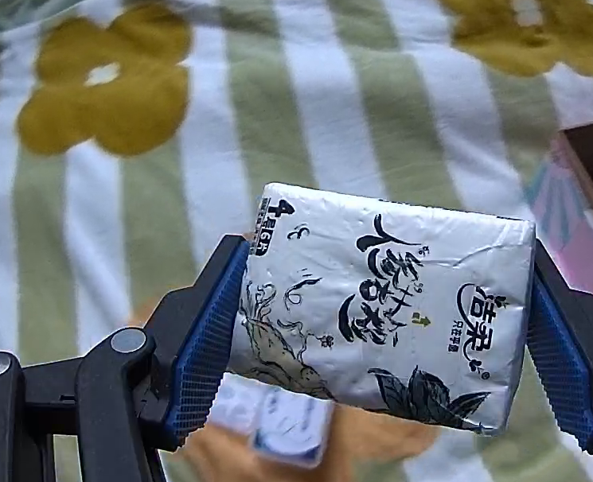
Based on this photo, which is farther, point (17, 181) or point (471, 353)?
point (17, 181)

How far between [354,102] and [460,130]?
0.122m

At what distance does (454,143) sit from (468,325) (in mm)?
449

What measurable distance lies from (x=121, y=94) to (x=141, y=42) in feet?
0.309

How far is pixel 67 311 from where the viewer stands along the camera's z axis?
45.1 cm

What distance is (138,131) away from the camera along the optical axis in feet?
1.713

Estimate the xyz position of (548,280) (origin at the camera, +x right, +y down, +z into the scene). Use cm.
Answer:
(5.3, 1.0, 9.5)

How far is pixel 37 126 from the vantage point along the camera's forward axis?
530 millimetres

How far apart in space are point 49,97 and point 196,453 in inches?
17.41

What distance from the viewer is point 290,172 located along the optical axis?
0.511m

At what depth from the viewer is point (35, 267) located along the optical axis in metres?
0.466

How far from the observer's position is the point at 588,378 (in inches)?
2.77

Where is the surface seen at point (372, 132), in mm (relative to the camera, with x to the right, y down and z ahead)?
(81, -117, 512)

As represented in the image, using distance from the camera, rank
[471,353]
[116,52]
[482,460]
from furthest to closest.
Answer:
[116,52]
[482,460]
[471,353]

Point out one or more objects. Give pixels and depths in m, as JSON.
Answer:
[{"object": "white tissue pack", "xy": [384, 304], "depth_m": 0.100}]

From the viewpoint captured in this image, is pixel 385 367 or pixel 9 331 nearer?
pixel 385 367

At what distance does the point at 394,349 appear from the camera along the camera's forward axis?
0.326ft

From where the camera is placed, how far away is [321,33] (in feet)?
1.844
